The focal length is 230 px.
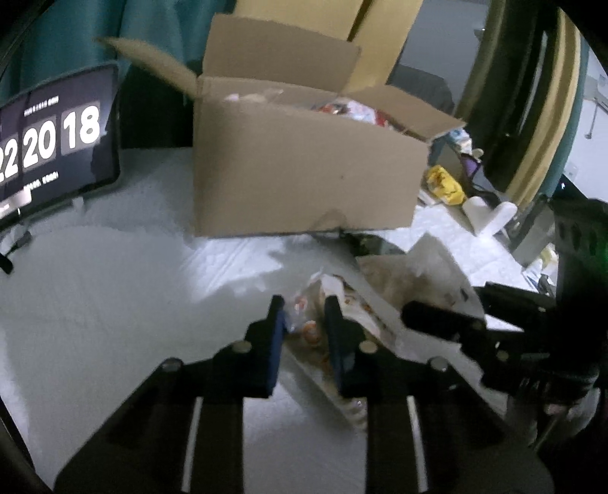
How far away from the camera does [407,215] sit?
0.289m

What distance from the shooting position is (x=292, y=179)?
0.619 ft

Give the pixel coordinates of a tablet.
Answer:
[57,141]

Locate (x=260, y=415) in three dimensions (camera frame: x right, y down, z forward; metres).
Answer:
(-0.027, 0.107, 0.117)

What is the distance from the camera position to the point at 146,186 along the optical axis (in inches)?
9.64

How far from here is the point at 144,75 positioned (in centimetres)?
21.3

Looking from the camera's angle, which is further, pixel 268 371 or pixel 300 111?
pixel 300 111

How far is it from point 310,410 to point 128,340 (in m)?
0.135

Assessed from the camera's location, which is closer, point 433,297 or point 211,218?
point 433,297

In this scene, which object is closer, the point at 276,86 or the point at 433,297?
the point at 433,297

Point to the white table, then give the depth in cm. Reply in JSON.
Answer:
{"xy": [114, 304], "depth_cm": 13.4}

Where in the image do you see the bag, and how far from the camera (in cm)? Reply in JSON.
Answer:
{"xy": [410, 274], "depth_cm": 12.4}

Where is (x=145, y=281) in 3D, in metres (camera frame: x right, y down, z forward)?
(-0.128, 0.030, 0.158)

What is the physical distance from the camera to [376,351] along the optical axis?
74mm

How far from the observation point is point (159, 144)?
318 mm

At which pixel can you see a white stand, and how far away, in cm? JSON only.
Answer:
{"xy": [490, 217], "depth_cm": 32.2}

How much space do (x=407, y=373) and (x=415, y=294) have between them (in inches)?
2.54

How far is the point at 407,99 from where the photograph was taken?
1.087 feet

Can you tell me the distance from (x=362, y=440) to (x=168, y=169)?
381 millimetres

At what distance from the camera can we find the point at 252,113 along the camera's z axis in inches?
5.70

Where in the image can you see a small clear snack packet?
(306, 331)

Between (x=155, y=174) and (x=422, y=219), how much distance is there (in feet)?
1.383

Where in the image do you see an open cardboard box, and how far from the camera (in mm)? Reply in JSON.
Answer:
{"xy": [304, 179], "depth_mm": 193}
